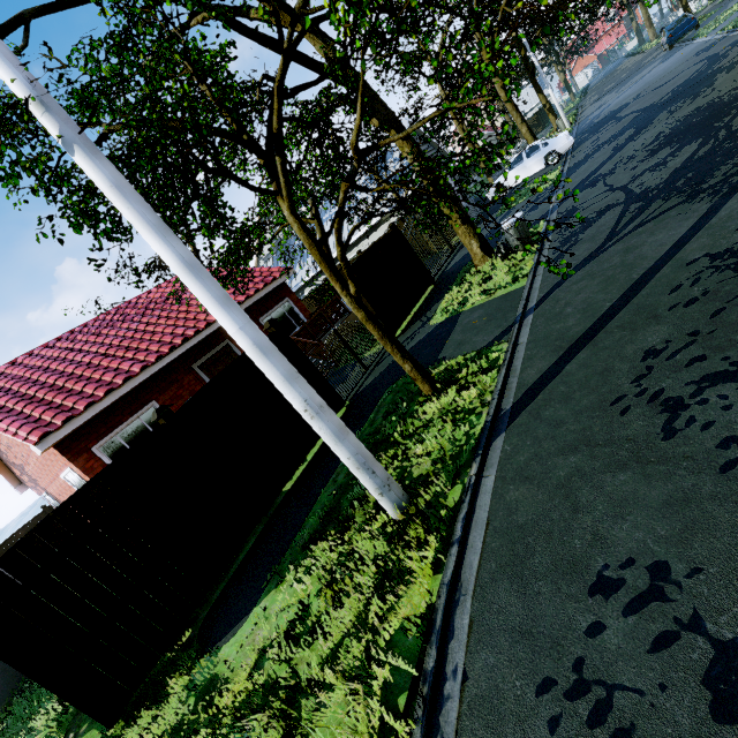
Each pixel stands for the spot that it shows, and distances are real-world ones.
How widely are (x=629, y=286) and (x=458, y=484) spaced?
3832 millimetres

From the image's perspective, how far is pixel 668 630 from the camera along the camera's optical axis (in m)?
2.14

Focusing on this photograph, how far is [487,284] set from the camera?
9391 millimetres

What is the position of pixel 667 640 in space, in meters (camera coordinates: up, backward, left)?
(-1.55, -2.11, -1.70)

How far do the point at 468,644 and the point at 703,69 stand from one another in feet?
68.5

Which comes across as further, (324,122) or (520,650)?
(324,122)

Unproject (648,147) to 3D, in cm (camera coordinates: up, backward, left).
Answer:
(621, -1033, -783)

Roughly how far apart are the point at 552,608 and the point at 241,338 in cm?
338

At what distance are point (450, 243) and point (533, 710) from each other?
51.9ft

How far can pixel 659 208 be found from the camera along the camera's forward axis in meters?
6.73

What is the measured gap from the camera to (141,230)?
3.30 meters

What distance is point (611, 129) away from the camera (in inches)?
639

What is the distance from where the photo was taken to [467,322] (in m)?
8.24

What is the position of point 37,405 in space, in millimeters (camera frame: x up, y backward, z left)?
(-962, -9773, 8781)

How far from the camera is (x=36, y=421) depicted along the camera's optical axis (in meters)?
9.35

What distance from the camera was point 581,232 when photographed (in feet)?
27.4

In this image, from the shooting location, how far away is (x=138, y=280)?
6406 millimetres

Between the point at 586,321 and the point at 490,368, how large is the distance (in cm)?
151

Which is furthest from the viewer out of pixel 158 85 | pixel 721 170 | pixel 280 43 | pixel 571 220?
pixel 571 220

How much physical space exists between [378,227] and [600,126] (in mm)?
12557

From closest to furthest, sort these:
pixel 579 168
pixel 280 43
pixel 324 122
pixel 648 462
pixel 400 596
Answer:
pixel 648 462 → pixel 400 596 → pixel 324 122 → pixel 280 43 → pixel 579 168

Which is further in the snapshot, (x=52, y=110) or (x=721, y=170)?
(x=721, y=170)

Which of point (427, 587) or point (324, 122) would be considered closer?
point (427, 587)
